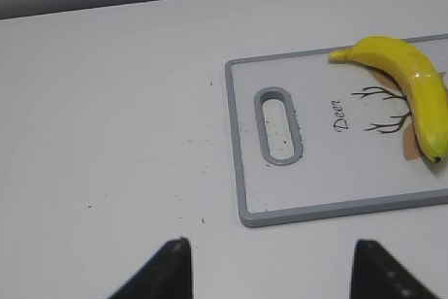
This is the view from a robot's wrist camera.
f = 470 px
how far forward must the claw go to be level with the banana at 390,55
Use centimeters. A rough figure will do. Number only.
41
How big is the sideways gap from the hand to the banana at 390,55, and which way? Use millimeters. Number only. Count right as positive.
130
